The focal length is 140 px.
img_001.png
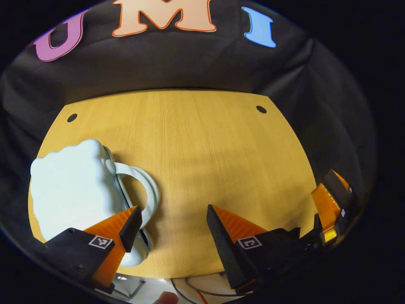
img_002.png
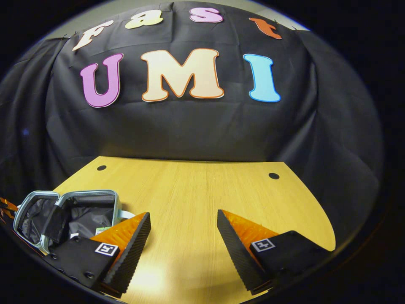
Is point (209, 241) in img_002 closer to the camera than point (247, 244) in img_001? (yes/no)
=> no
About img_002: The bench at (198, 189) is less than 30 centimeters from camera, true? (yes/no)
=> no
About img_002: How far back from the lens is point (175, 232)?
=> about 30.2 centimeters
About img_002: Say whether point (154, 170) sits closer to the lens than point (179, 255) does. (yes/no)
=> no
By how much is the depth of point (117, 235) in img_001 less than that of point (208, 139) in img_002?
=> 59.1 centimeters
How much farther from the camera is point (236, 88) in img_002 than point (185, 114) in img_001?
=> 9.6 centimeters
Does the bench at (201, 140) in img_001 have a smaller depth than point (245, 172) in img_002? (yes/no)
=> yes
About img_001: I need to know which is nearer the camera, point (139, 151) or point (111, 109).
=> point (139, 151)
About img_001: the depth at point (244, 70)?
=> about 48.9 centimeters
